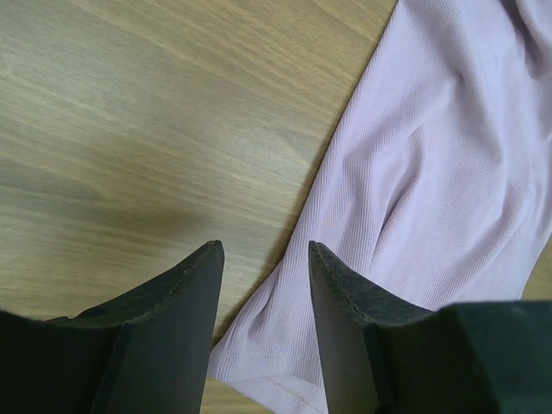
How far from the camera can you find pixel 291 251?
22.1cm

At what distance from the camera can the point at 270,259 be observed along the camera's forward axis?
0.219 metres

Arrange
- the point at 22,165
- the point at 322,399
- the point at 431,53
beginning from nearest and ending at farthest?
the point at 22,165, the point at 431,53, the point at 322,399

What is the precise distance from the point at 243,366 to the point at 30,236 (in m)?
0.147

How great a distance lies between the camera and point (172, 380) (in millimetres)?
83

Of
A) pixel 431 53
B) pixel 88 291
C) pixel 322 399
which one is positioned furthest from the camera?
pixel 322 399

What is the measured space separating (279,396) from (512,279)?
27.6cm

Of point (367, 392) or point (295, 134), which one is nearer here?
point (367, 392)

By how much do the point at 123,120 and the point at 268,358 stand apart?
0.575ft

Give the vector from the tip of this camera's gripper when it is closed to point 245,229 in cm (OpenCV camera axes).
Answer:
(-1.4, -0.5, 5.8)

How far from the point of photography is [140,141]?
0.172 metres

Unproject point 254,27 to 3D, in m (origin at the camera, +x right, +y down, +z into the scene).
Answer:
(-0.014, -0.103, 0.187)

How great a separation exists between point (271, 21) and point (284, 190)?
98 mm

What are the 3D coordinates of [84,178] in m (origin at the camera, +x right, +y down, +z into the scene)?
(-0.095, -0.016, 0.164)

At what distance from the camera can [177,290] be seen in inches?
3.57

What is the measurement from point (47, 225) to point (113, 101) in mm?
68

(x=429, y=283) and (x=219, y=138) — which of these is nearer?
(x=219, y=138)

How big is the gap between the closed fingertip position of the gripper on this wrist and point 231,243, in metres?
0.060

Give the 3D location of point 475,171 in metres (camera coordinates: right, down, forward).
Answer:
(0.159, -0.033, 0.269)

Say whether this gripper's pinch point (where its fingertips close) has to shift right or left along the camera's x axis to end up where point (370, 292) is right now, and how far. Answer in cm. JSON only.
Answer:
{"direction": "right", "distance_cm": 3.0}

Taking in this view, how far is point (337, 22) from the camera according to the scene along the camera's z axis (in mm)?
209

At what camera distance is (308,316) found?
0.239 metres

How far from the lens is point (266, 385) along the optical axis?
0.235 m

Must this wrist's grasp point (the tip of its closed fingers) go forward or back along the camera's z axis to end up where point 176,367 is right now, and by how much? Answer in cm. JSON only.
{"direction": "back", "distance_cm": 6.4}

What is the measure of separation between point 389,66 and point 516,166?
0.178 metres

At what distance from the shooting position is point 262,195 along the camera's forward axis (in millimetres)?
208
